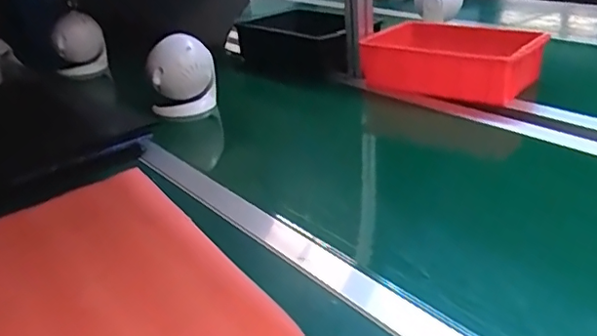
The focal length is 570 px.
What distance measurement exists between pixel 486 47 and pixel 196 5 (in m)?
0.656

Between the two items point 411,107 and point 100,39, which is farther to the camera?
point 100,39

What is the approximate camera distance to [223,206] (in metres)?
1.196

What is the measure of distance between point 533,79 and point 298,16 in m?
0.556

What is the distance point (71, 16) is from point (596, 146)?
110.0cm

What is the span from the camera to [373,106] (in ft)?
3.800

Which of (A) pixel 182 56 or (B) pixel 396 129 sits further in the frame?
(B) pixel 396 129

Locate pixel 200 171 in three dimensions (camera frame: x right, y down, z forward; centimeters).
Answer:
(-18.4, 0.6, 107.5)

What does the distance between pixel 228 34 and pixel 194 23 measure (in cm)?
9.3

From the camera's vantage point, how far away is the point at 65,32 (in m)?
1.258

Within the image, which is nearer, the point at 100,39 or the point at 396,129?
the point at 396,129

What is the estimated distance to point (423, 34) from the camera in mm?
1155

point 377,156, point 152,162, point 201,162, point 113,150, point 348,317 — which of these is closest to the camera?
point 348,317

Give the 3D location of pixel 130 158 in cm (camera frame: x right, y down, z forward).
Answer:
(-25.4, -1.4, 86.2)

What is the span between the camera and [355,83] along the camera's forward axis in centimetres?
114.4

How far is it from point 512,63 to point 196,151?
1.836ft

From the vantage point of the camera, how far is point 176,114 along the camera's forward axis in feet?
3.329

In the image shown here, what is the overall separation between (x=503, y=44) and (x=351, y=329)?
783mm

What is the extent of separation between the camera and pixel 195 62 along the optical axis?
1021mm

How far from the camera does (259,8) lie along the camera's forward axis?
2.290 metres

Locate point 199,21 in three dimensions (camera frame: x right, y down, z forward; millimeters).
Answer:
(-234, -344, 1350)

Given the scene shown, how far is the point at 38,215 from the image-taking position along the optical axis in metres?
0.713

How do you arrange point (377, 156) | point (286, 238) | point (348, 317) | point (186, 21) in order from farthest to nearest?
point (286, 238), point (186, 21), point (377, 156), point (348, 317)
